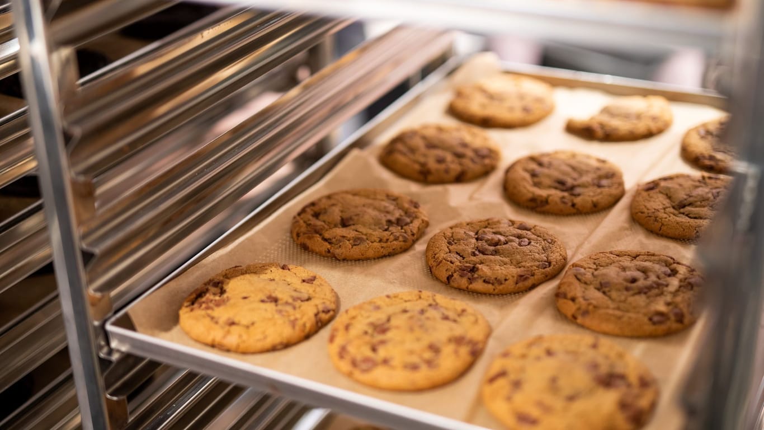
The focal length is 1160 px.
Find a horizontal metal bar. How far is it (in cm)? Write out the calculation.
Location: (252, 154)
Opposite edges: (90, 267), (438, 31)
Apparent size = sqrt((438 - 90)^2 + (267 - 31)^2) = 420 px
Real size: about 31.1 cm
Depth = focal length * real size / apparent size = 1160 * 31.1 / 420 = 85.9 cm
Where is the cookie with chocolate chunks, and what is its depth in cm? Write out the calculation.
Location: (408, 340)
Opposite edges: (329, 347), (489, 333)
Apparent size = sqrt((489 - 329)^2 + (347 - 333)^2) = 161 px
Real size: about 10.5 cm
Depth = focal length * real size / apparent size = 1160 * 10.5 / 161 = 75.7 cm
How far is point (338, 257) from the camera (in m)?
0.869
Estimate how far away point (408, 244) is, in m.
0.884
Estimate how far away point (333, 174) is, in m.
1.002
